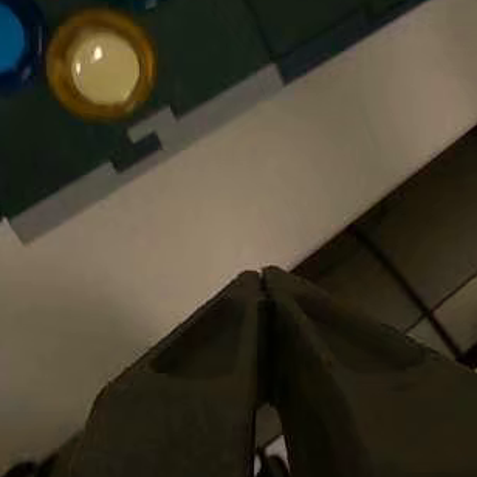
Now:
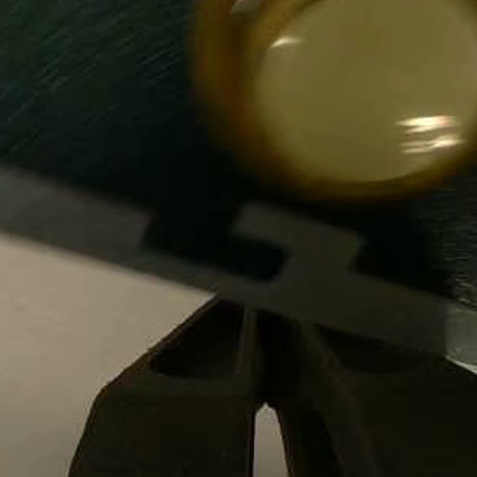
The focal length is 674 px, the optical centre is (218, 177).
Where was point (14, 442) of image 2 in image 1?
out of view
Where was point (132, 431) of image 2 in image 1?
on the gripper
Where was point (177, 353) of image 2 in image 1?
on the gripper
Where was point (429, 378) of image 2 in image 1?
on the gripper
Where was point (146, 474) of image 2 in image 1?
on the gripper
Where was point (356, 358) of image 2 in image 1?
on the gripper
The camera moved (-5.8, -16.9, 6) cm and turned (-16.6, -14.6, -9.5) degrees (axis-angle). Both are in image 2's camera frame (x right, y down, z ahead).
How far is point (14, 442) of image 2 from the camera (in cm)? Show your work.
Match in image 1: out of view, so can't triangulate
Depth ≈ 24.8 cm
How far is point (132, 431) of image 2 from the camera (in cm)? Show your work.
Match in image 1: it moves with the camera, so can't triangulate
Depth ≈ 7.4 cm
